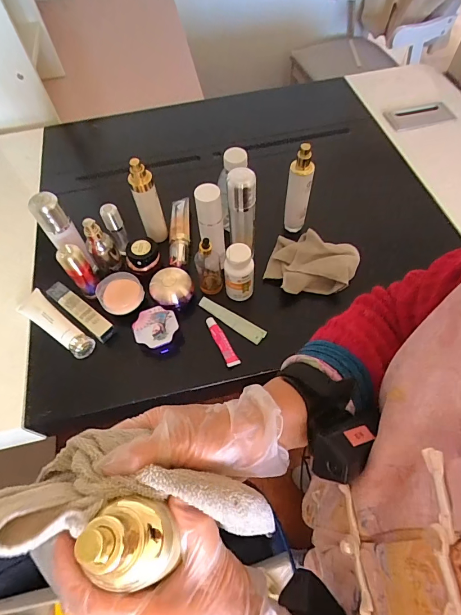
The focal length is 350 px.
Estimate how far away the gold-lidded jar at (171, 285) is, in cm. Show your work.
Opposite edges: (148, 287), (193, 287)
Real size ~ 8.1 cm
Size in the image = 193 - 148 = 45 px
Depth = focal length * real size / size in the image = 350 * 8.1 / 45 = 63.0 cm
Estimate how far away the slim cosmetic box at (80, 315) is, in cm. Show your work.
Opposite edges: (52, 285), (111, 337)
Real size ~ 13.8 cm
Size in the image = sqrt((111 - 52)**2 + (337 - 285)**2) = 79 px
Depth = focal length * real size / size in the image = 350 * 13.8 / 79 = 61.1 cm
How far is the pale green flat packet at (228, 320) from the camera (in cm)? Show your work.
Opposite edges: (199, 302), (263, 339)
Real size ~ 13.1 cm
Size in the image = sqrt((263 - 199)**2 + (339 - 302)**2) = 74 px
Depth = focal length * real size / size in the image = 350 * 13.1 / 74 = 62.0 cm
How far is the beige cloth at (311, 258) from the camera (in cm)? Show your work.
Opposite edges: (268, 262), (360, 262)
Real size ~ 17.0 cm
Size in the image = 360 - 268 = 92 px
Depth = focal length * real size / size in the image = 350 * 17.0 / 92 = 64.7 cm
